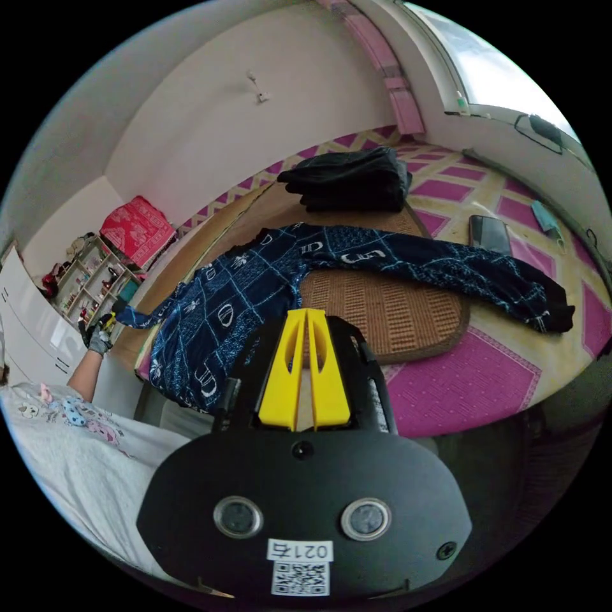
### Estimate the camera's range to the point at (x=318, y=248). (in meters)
0.515 meters

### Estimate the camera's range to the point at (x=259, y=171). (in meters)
1.802 meters

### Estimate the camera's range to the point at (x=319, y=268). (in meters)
0.464 meters

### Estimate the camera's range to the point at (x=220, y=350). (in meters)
0.416 meters

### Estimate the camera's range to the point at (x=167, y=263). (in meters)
1.586 meters

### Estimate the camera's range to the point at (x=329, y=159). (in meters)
0.575 meters

